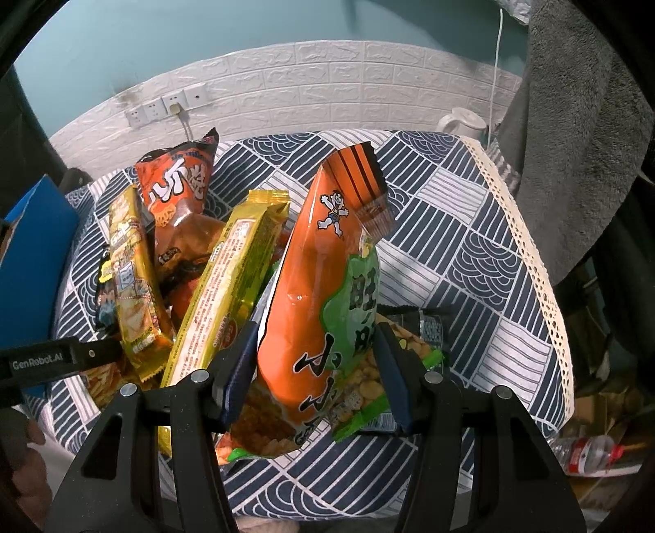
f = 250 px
Prompt: Please determine whether the point at (155,308) is closer to the camera than the point at (269,98).
Response: yes

Prompt: Where in the image can you see the patterned tablecloth?
Response: (471,262)

Prompt: How far is the point at (188,315) located from the yellow wrapper near (229,279)? A rough figure will do. Spell it out.
Response: thirty-seven millimetres

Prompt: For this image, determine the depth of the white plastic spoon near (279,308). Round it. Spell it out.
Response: no white plastic spoon in this image

Prompt: Locate an orange-and-green snack bag with one point.
Response: (324,295)

